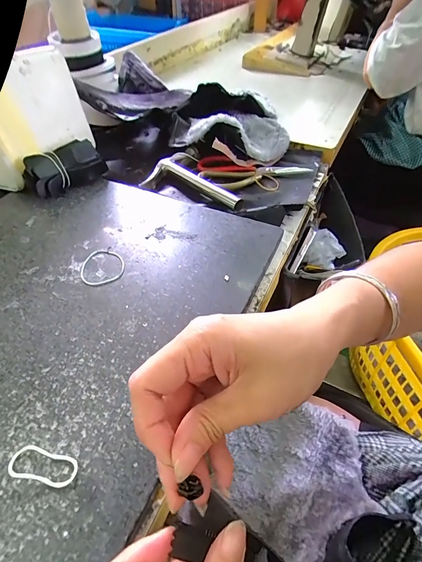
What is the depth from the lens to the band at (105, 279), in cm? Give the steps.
Opposite edges: (80, 269), (124, 268)
Physical size parallel to the image plane ≈ 5.1 cm
Size in the image = √((124 - 80)² + (269 - 268)²) = 44 px
Focal length ≈ 320 px
Depth = focal length · physical size / size in the image = 320 · 5.1 / 44 = 37.1 cm
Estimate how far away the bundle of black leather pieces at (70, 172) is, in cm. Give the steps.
Opposite edges: (25, 182), (102, 157)
Physical size parallel to the image plane ≈ 12.2 cm
Size in the image = √((102 - 25)² + (182 - 157)²) = 81 px
Depth = focal length · physical size / size in the image = 320 · 12.2 / 81 = 48.2 cm
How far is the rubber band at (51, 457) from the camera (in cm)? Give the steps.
Opposite edges: (10, 458), (76, 474)
Physical size parallel to the image plane ≈ 4.9 cm
Size in the image = √((76 - 10)² + (474 - 458)²) = 68 px
Depth = focal length · physical size / size in the image = 320 · 4.9 / 68 = 23.1 cm
